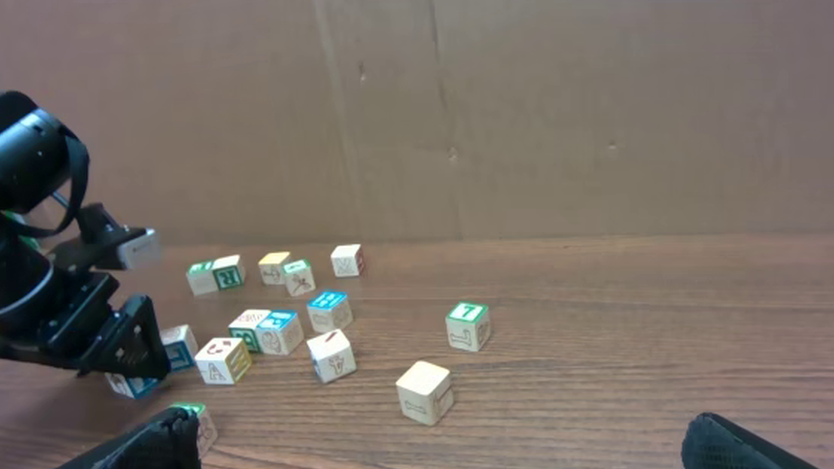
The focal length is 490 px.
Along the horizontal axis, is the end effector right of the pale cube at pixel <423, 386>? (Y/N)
Y
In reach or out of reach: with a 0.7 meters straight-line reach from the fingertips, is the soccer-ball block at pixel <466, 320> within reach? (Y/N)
Y
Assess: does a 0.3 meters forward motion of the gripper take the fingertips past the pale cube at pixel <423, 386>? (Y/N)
Y
